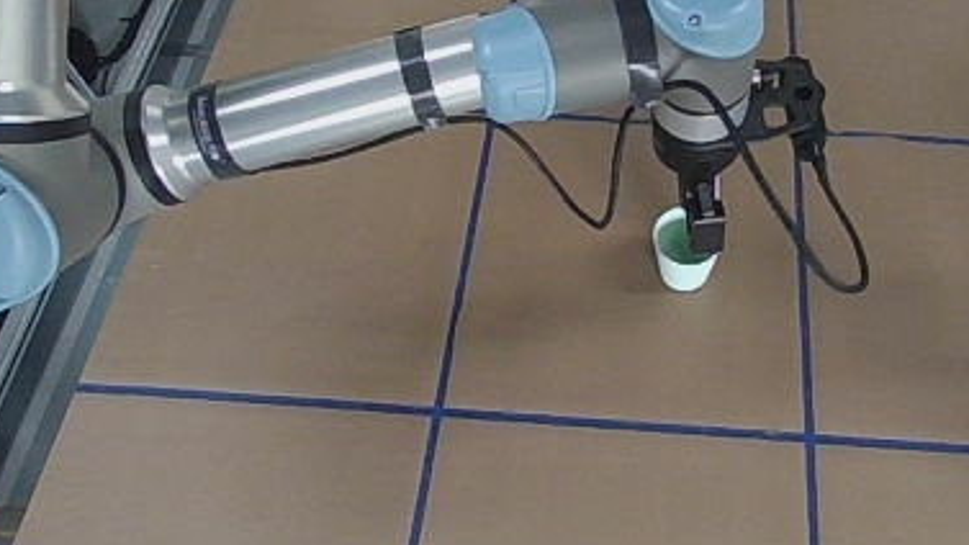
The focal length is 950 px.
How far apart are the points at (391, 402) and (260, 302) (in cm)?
20.5
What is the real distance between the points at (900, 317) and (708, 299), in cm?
22.1
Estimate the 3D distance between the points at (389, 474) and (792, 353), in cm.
45.3
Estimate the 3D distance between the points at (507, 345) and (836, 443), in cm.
37.2
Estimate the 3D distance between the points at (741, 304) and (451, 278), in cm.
34.1
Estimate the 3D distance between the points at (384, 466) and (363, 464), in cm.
2.2
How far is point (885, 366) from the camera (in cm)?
105.6
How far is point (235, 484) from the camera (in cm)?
98.0
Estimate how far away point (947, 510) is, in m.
0.96
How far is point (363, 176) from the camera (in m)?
1.19
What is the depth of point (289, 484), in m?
0.98
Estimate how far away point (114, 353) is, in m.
1.06
